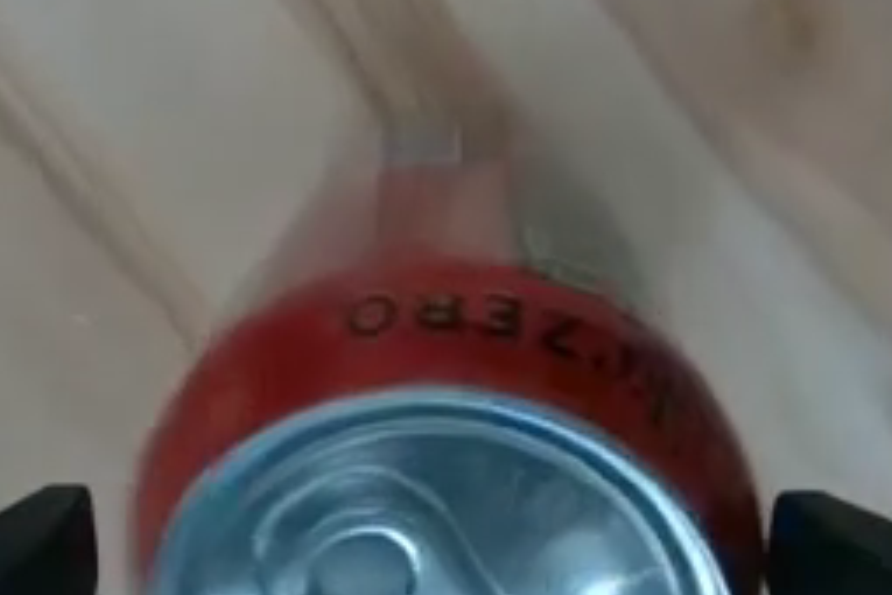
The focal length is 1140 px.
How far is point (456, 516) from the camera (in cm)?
9.1
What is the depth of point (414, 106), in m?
0.208
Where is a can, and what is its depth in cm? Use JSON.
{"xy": [449, 540], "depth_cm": 9.2}
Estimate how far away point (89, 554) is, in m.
0.105
